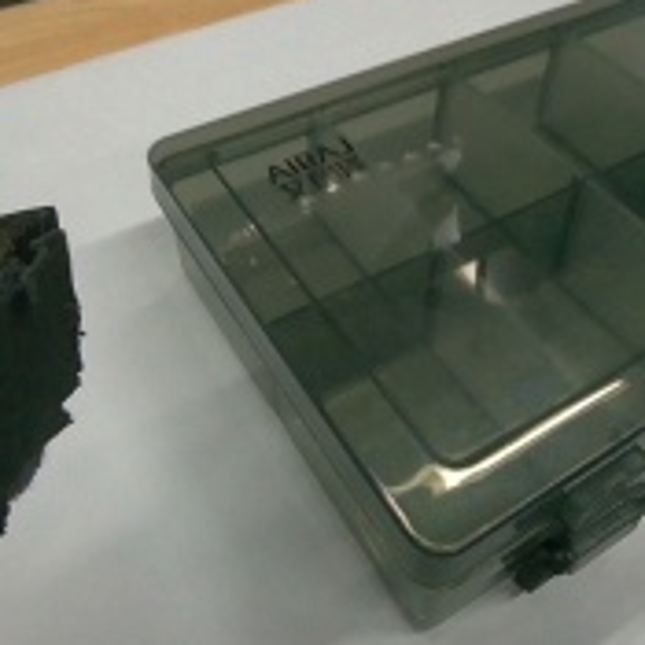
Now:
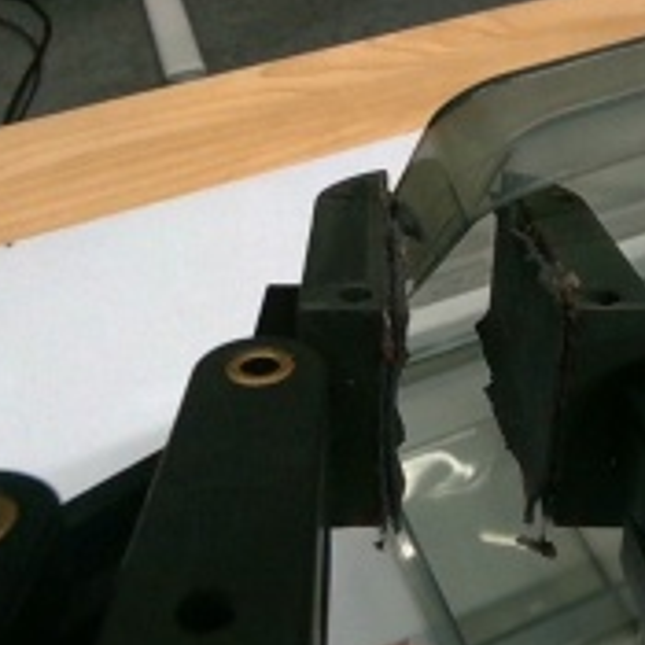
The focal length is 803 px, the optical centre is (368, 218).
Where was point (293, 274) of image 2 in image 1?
[113, 136]
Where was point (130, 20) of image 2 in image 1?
out of view
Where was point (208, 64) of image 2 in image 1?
hidden
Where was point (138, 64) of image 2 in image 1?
out of view
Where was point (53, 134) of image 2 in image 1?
out of view
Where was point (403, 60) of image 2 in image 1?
out of view
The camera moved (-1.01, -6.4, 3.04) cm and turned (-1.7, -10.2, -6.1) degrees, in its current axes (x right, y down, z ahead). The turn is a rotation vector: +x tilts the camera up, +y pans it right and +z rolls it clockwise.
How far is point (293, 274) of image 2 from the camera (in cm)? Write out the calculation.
In image 1: (113, 136)
Lens distortion: small
With the camera's turn undone = (113, 136) rotated by (1.7, 10.2, 6.1) degrees = (273, 97)
Shift in y = 97 - 274 = -177 px
Pixels from centre = 97 - 218 = -121 px
Depth = (focal length * move down - pixels from centre * move ahead) / shift = (803 * (-6.4) - (-121) * 3.04) / (-177) = (-5139.2 - (-367.84)) / (-177) = -4771.36 / (-177) = 27.0 cm
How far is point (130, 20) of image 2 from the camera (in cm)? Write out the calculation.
In image 1: out of view, so can't triangulate
Depth by eye ≈ 152.0 cm
